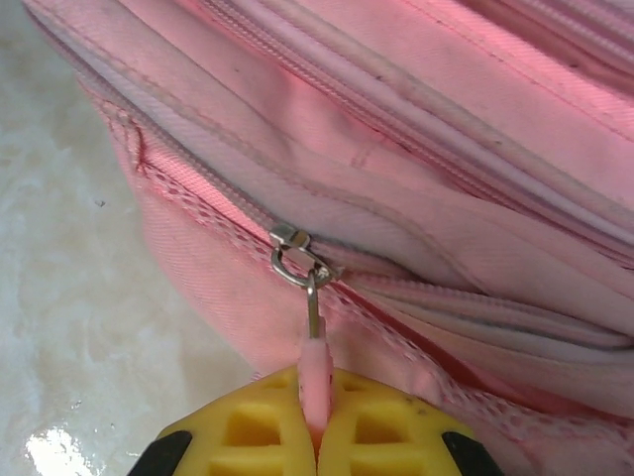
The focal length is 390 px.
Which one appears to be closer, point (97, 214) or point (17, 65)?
point (97, 214)

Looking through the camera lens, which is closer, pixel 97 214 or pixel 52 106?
pixel 97 214

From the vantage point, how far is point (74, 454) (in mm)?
139

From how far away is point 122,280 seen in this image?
17.2 cm

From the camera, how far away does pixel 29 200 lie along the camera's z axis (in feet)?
0.636

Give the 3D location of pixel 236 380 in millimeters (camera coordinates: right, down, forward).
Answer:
(-31, 53, 150)

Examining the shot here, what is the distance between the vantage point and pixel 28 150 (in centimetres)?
21.0

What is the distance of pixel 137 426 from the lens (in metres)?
0.143

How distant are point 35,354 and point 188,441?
0.441 feet

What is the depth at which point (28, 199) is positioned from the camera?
0.637ft

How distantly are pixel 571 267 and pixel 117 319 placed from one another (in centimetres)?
16.3

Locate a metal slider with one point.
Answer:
[292, 248]

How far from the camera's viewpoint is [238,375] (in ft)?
0.496

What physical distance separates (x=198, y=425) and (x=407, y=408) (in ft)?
0.122

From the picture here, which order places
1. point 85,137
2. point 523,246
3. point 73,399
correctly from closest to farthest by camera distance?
point 523,246, point 73,399, point 85,137

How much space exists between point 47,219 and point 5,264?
2.6 cm

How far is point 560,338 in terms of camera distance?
9.6cm

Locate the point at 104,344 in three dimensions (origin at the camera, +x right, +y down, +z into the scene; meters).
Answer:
(-0.087, 0.042, 0.158)
